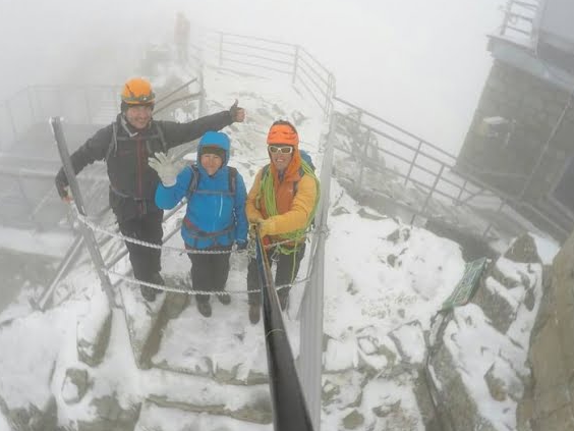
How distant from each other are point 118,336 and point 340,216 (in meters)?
3.59

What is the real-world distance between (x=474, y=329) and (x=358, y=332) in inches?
46.4

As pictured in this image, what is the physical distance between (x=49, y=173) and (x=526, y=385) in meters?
9.39

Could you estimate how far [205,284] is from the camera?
4.04 metres

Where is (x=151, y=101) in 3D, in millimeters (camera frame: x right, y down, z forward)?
(-1255, -1050, 3470)

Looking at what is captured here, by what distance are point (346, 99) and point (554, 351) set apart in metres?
27.5

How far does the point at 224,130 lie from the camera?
26.7 feet

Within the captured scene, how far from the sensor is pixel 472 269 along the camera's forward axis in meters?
4.89

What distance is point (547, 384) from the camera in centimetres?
335

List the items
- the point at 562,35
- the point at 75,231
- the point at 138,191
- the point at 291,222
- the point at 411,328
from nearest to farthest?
the point at 291,222 < the point at 138,191 < the point at 411,328 < the point at 75,231 < the point at 562,35

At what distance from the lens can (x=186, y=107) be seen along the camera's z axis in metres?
9.34

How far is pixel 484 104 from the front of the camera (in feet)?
33.9

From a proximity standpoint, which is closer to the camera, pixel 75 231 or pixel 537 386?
pixel 537 386

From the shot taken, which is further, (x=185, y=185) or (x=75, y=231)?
(x=75, y=231)

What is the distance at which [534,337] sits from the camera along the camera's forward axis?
369 centimetres

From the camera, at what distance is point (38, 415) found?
4.69 meters

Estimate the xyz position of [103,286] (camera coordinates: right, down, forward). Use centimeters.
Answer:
(-196, 75, 409)

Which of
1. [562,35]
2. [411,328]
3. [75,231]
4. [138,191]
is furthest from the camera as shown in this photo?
[562,35]

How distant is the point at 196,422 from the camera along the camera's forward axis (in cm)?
431

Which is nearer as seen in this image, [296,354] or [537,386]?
[537,386]

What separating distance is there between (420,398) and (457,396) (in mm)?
467

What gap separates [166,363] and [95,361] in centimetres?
79

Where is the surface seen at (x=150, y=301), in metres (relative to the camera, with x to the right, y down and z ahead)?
(-1.55, 0.96, 4.39)
